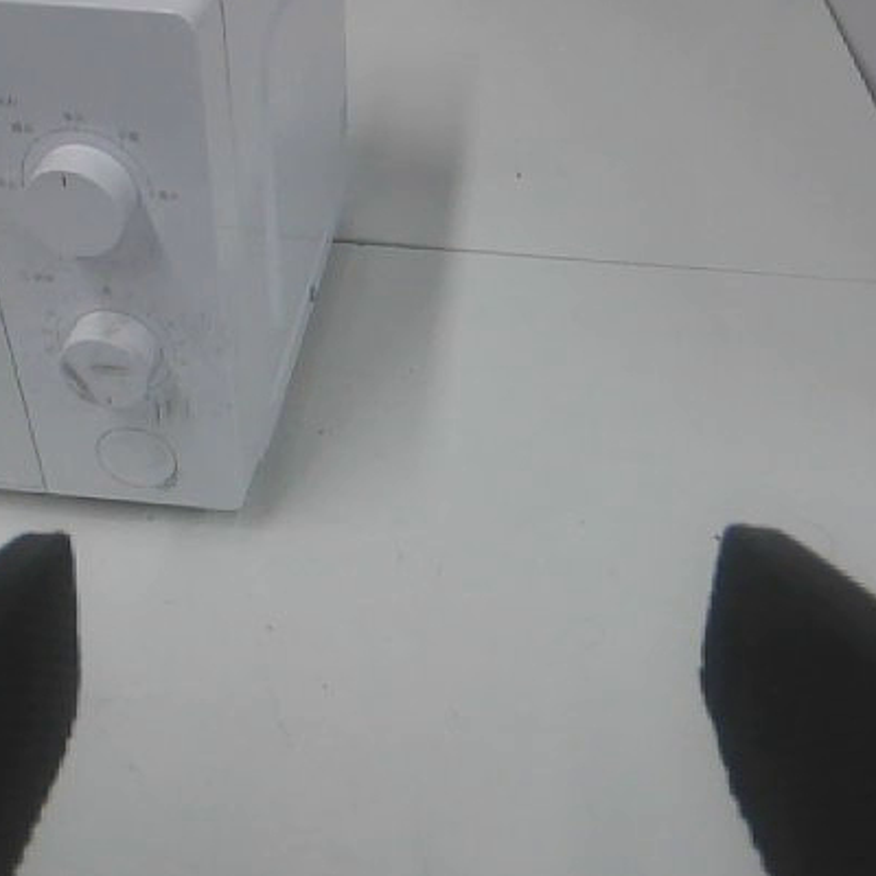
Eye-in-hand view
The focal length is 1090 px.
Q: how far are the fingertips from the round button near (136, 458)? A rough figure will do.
0.38 m
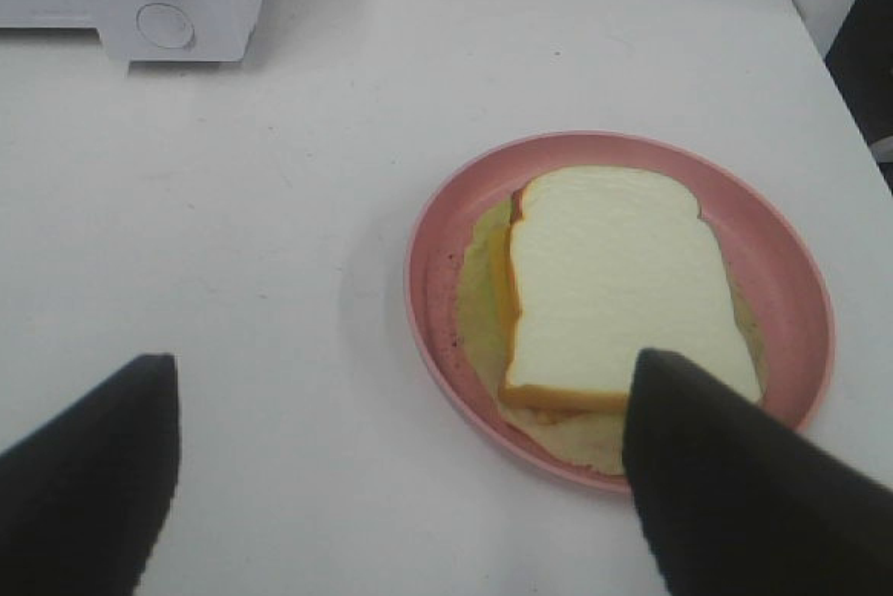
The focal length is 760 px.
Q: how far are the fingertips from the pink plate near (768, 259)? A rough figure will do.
0.35 m
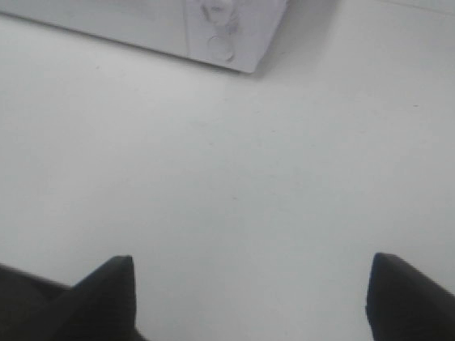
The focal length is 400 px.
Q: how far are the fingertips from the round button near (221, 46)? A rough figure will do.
0.44 m
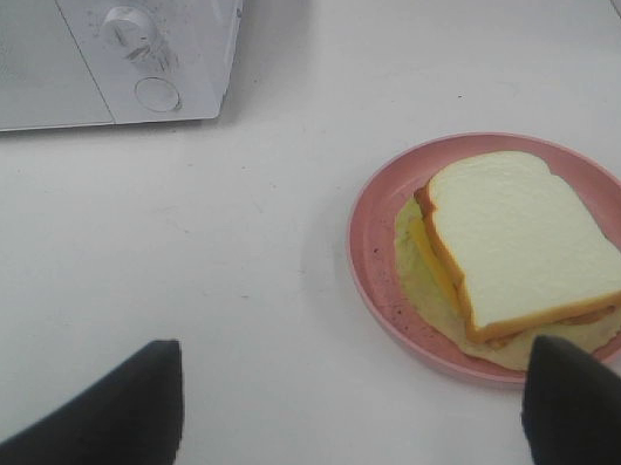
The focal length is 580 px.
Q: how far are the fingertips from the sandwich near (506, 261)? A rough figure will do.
0.27 m
